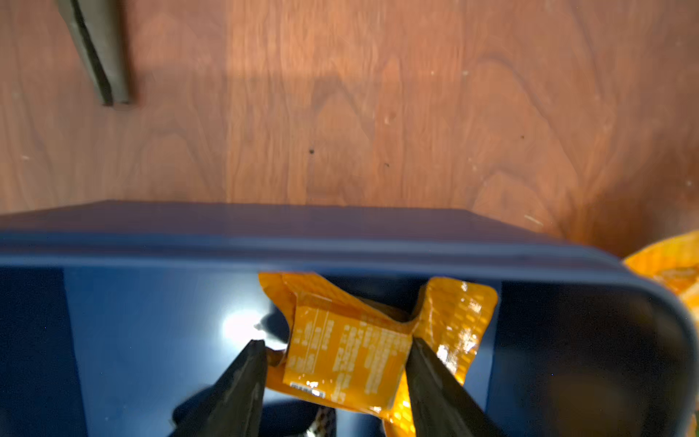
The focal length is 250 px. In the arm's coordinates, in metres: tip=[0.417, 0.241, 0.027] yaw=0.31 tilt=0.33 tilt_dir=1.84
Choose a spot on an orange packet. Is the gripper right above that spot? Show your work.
Orange packet: pixel (351, 352)
Going straight down, the gripper lands at: (342, 355)
Offset right in the picture ≈ 0.003 m
Offset up in the picture ≈ 0.012 m
Picture right, in the arm's axes = (cos(yaw), sin(yaw)) = (cos(0.31), sin(0.31)) = (0.952, 0.305)
Picture up, in the arm's axes = (-sin(yaw), cos(yaw)) = (-0.305, 0.952)
Move = offset right × picture right + offset up × picture up = 0.003 × (0.952, 0.305) + 0.012 × (-0.305, 0.952) = (-0.001, 0.012) m
Goal = tip + move = (0.417, 0.241) + (-0.001, 0.012) = (0.416, 0.253) m
Length of the move = √((-0.001)² + 0.012²) = 0.012 m
Lined up (within 0.02 m)? 0.012 < 0.02, so yes
